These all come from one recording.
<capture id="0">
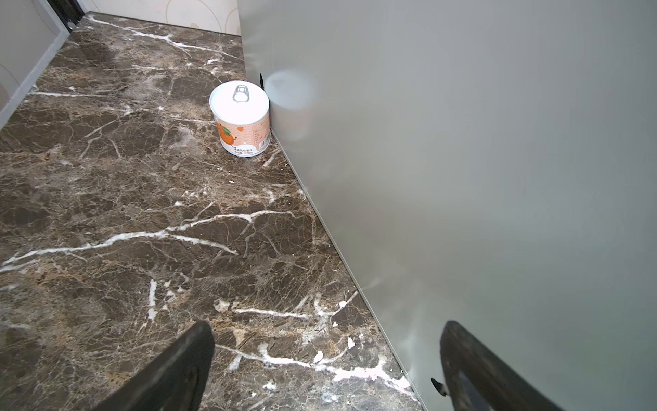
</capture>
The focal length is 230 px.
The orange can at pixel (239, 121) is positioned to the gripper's left.
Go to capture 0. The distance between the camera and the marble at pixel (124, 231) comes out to 27.1cm.
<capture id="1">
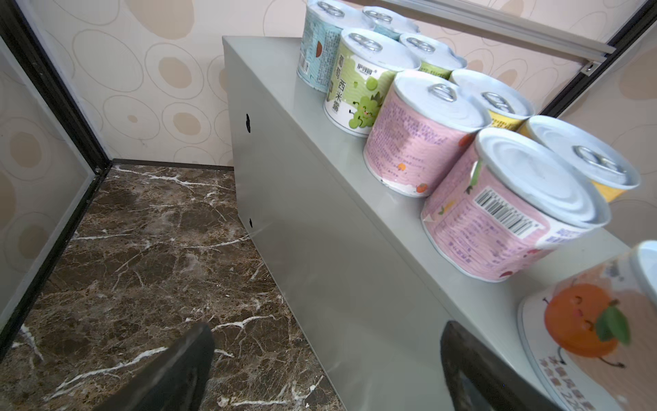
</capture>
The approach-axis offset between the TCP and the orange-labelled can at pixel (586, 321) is 1.0cm.
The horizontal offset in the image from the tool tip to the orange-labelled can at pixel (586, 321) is 12.3cm right.
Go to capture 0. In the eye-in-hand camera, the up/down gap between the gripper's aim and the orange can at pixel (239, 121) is 4.6cm up.
